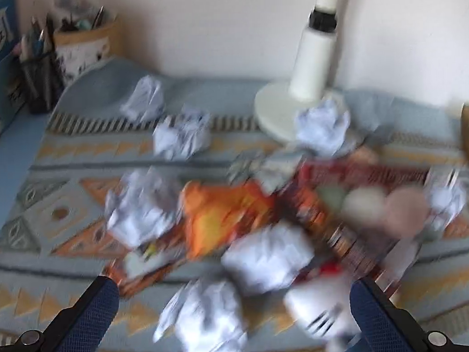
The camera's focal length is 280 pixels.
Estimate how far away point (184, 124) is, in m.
0.28
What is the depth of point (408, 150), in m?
0.35
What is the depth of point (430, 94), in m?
0.43
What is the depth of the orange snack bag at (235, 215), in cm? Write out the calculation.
Real span: about 6.9 cm
Edge pixels: (185, 221), (273, 211)
Span in pixels = sqrt((273 - 185)^2 + (221 - 211)^2) = 89 px
Distance = focal length * real span / span in pixels = 280 * 6.9 / 89 = 21.7 cm
